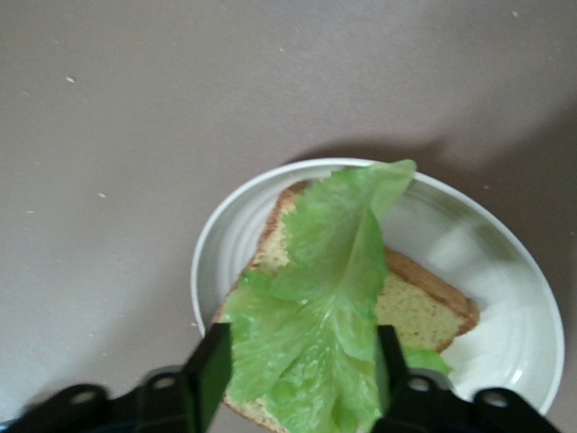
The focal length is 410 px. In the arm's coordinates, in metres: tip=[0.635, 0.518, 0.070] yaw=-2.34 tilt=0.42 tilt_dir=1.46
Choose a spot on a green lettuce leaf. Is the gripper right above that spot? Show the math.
Green lettuce leaf: at (318, 310)
Where the gripper would land: (330, 302)
Error right in the image ≈ -0.006 m
Error up in the image ≈ -0.008 m
Image right, in the arm's axes = (cos(yaw), sin(yaw)) = (cos(-2.34), sin(-2.34)) = (-0.696, -0.718)
Image up, in the arm's axes = (-sin(yaw), cos(yaw)) = (0.718, -0.696)
Move = error right × image right + error up × image up = -0.006 × (-0.696, -0.718) + (-0.008) × (0.718, -0.696) = (-0.002, 0.010) m
Goal = tip + move = (0.635, 0.518) + (-0.002, 0.010) = (0.633, 0.528) m
Distance to move = √((-0.002)² + 0.010²) = 0.010 m
Lined up (within 0.02 m)? 0.010 < 0.02, so yes
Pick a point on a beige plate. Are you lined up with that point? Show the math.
Beige plate: at (490, 257)
Where the gripper would land: (330, 302)
Error right in the image ≈ 0.067 m
Error up in the image ≈ 0.017 m
Image right, in the arm's axes = (cos(yaw), sin(yaw)) = (cos(-2.34), sin(-2.34)) = (-0.696, -0.718)
Image up, in the arm's axes = (-sin(yaw), cos(yaw)) = (0.718, -0.696)
Move = error right × image right + error up × image up = 0.067 × (-0.696, -0.718) + 0.017 × (0.718, -0.696) = (-0.034, -0.060) m
Goal = tip + move = (0.635, 0.518) + (-0.034, -0.060) = (0.601, 0.458) m
Distance to move = √((-0.034)² + (-0.060)²) = 0.069 m
Lined up (within 0.02 m)? 0.069 ≥ 0.02, so no
